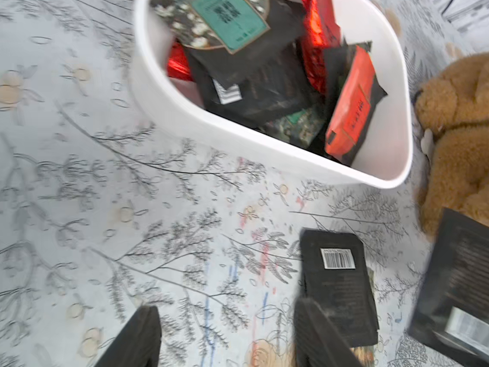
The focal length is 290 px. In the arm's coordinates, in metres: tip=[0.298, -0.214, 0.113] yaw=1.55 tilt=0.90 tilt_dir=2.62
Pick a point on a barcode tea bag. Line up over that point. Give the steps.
Barcode tea bag: at (336, 276)
Going straight down, the gripper lands at: (134, 282)
Error right in the picture ≈ 0.170 m
Error up in the picture ≈ -0.004 m
Picture right, in the arm's axes = (cos(yaw), sin(yaw)) = (cos(1.55), sin(1.55)) = (0.021, 1.000)
Picture up, in the arm's axes = (-sin(yaw), cos(yaw)) = (-1.000, 0.021)
Move = error right × picture right + error up × picture up = 0.170 × (0.021, 1.000) + (-0.004) × (-1.000, 0.021) = (0.008, 0.170) m
New position = tip + move = (0.298, -0.214) + (0.008, 0.170) = (0.306, -0.044) m
Distance to move = √(0.008² + 0.170²) = 0.170 m
Lined up to begin with (within 0.02 m)? 0.170 ≥ 0.02, so no
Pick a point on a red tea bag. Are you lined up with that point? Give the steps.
Red tea bag: at (322, 36)
Going straight down, the gripper lands at: (134, 282)
Error right in the picture ≈ 0.105 m
Error up in the picture ≈ 0.158 m
Picture right, in the arm's axes = (cos(yaw), sin(yaw)) = (cos(1.55), sin(1.55)) = (0.021, 1.000)
Picture up, in the arm's axes = (-sin(yaw), cos(yaw)) = (-1.000, 0.021)
Move = error right × picture right + error up × picture up = 0.105 × (0.021, 1.000) + 0.158 × (-1.000, 0.021) = (-0.156, 0.108) m
New position = tip + move = (0.298, -0.214) + (-0.156, 0.108) = (0.142, -0.106) m
Distance to move = √((-0.156)² + 0.108²) = 0.190 m
Lined up (within 0.02 m)? 0.190 ≥ 0.02, so no
